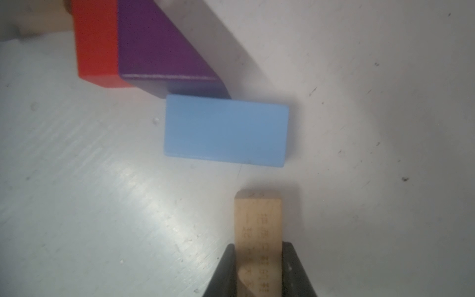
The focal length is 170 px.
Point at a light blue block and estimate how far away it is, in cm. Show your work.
Pixel: (215, 129)
Edges: (165, 124), (286, 136)
Size in pixels = √((286 - 165)² + (136 - 124)²) = 122 px
Real size ≈ 5.7 cm
Depth = focal length × real size / size in pixels = 170 × 5.7 / 122 = 7.9 cm
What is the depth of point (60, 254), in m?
0.097
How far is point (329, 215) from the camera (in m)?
0.097
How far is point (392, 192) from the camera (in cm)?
9.6
